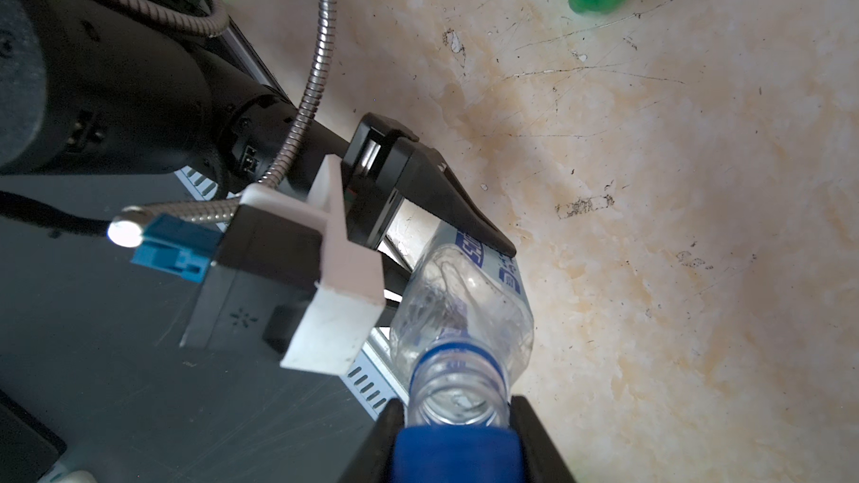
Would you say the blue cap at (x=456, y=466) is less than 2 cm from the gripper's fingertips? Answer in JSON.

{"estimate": false}

